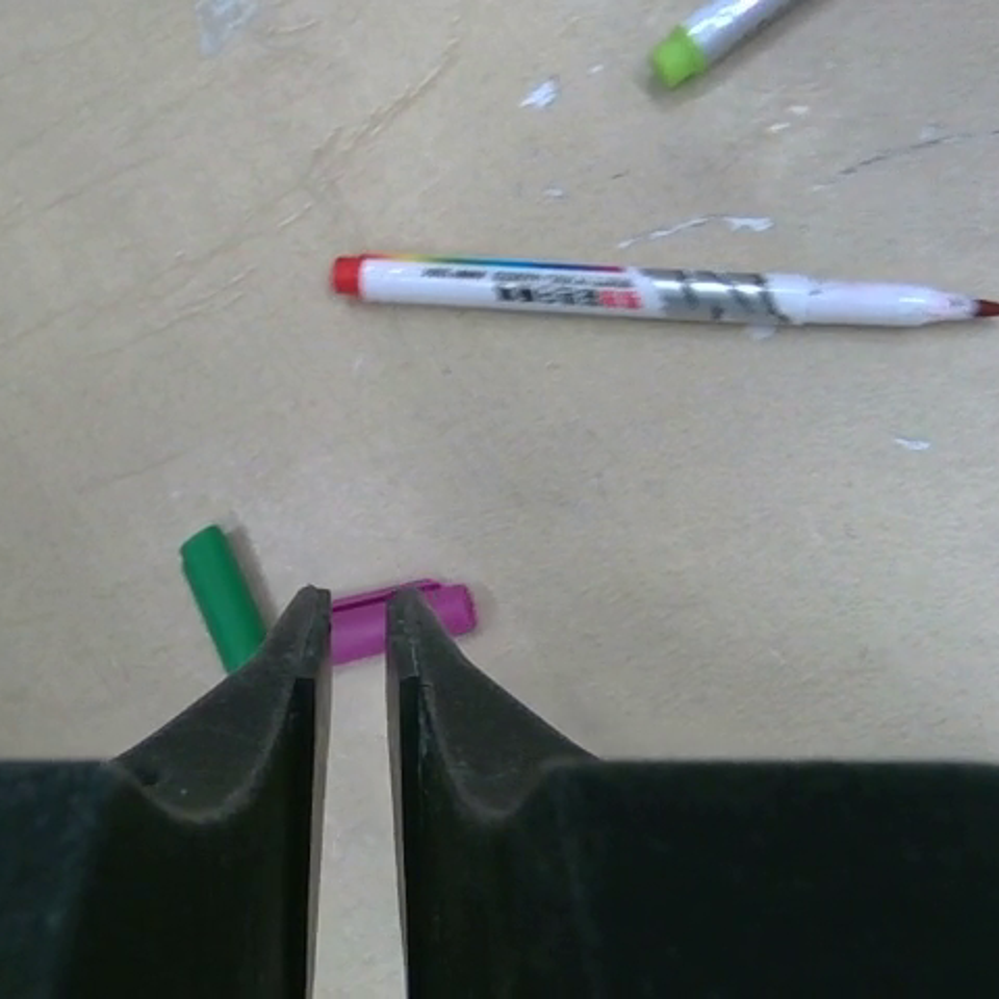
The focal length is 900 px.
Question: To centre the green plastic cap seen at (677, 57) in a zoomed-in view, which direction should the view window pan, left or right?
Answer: right

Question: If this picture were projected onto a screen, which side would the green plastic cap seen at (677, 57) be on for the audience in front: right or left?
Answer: right

